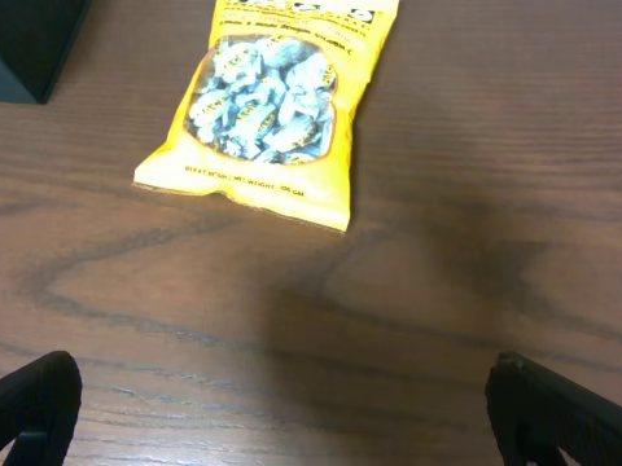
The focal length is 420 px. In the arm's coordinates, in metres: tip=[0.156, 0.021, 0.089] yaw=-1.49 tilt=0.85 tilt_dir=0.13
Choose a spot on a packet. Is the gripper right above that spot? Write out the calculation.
Packet: pixel (257, 146)
Where the gripper would land: (293, 401)
Gap right in the picture: about -0.018 m
Gap up in the picture: about 0.118 m
Picture right, in the arm's axes = (cos(yaw), sin(yaw)) = (cos(-1.49), sin(-1.49)) = (0.081, -0.997)
Picture up, in the arm's axes = (-sin(yaw), cos(yaw)) = (0.997, 0.081)
Move = gap right * picture right + gap up * picture up = -0.018 * (0.081, -0.997) + 0.118 * (0.997, 0.081) = (0.116, 0.028) m
New position = tip + move = (0.156, 0.021) + (0.116, 0.028) = (0.272, 0.049) m
Distance to move = sqrt(0.116^2 + 0.028^2) = 0.119 m
Lined up (within 0.02 m)? 0.119 >= 0.02, so no
